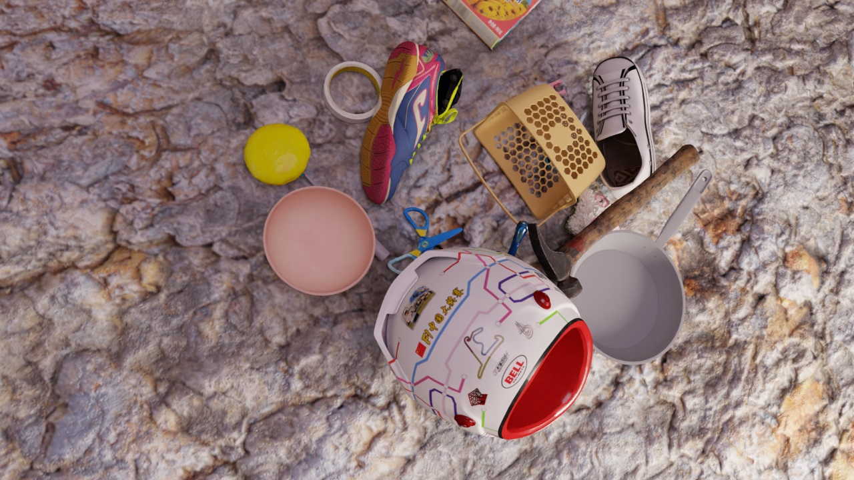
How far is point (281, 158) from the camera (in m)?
0.854
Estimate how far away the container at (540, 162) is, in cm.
93.7
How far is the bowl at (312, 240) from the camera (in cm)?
85.5
